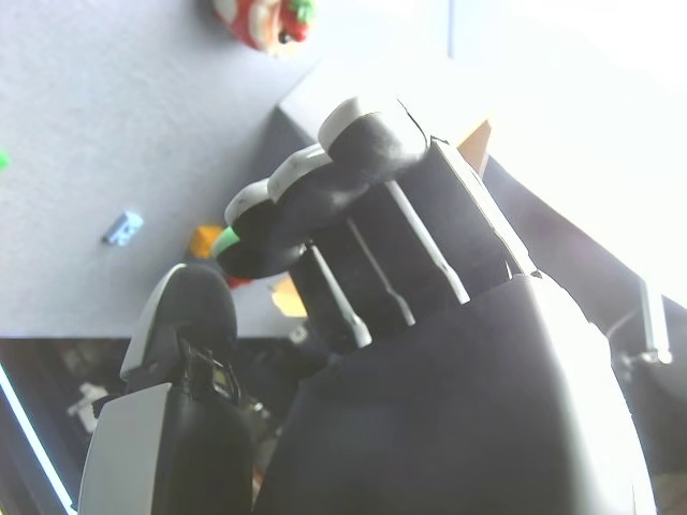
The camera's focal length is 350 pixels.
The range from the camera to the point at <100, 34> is two hundred twenty-two millimetres.
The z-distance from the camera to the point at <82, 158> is two hundred seventy millimetres.
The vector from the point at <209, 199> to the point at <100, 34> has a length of one hundred eighty-eight millimetres.
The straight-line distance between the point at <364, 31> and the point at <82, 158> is two hundred eighty-two millimetres.
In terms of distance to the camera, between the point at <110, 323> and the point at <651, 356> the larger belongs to the point at <651, 356>.
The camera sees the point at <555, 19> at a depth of three hundred seventy-four millimetres.
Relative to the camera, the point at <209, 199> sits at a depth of three hundred ninety-six millimetres.
